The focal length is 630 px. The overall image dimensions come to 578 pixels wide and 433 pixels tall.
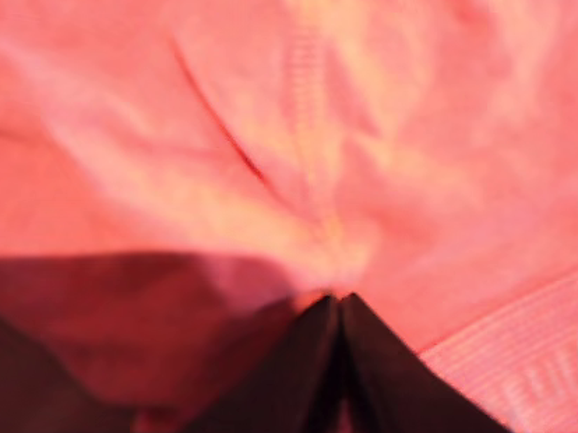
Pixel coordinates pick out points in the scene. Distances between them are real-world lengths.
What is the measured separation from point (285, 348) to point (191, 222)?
0.037 m

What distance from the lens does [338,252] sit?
0.131 metres

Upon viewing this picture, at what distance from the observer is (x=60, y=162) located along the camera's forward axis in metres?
0.130

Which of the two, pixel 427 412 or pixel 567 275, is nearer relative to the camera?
pixel 427 412

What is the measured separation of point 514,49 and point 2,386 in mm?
129

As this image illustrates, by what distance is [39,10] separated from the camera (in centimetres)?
13.3

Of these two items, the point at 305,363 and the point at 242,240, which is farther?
the point at 242,240

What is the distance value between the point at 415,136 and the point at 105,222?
2.59 inches

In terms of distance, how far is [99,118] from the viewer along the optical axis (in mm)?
131

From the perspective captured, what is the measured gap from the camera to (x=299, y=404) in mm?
89

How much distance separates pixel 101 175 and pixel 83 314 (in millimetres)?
29

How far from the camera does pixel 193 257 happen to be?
0.424 ft

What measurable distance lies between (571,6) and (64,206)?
113 mm

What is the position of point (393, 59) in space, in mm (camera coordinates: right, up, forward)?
(22, 33, 131)

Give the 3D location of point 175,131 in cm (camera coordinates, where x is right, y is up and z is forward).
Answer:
(-2.4, 1.8, 13.3)

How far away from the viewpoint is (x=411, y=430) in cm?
8.0

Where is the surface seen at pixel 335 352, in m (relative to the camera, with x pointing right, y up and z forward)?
(0.009, -0.025, 0.115)

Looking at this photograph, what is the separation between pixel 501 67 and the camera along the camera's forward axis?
0.129 m

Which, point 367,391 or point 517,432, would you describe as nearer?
point 367,391

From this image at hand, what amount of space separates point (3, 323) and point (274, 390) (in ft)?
0.234

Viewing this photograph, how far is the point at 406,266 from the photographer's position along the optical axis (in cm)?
13.0
